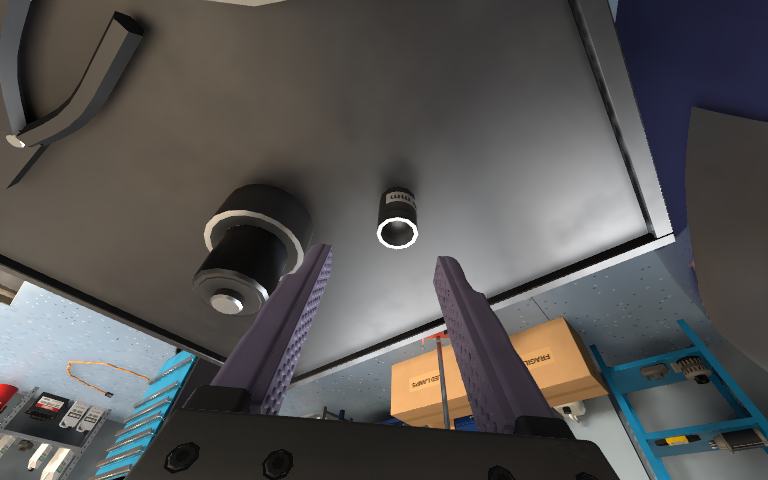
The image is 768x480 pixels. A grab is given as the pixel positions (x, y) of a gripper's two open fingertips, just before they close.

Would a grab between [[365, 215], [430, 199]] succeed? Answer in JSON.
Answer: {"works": true}

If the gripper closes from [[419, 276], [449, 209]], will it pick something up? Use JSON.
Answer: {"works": false, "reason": "misses"}

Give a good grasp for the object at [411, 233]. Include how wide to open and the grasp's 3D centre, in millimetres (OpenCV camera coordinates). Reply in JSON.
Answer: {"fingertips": [[364, 208], [431, 208]], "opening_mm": 49, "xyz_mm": [10, -23, 224]}

